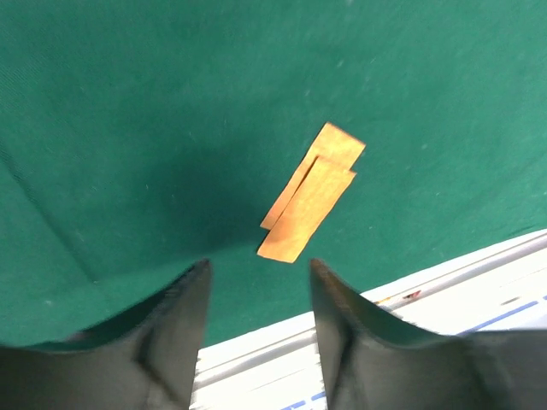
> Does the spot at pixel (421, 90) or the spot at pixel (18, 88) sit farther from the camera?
The spot at pixel (421, 90).
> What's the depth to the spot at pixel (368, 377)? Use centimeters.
Approx. 5.8 cm.
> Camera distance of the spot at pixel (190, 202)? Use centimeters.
Approx. 14.2 cm.
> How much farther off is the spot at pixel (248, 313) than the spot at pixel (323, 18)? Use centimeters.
Approx. 7.8 cm.
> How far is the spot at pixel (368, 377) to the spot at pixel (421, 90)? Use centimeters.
Approx. 12.7 cm.
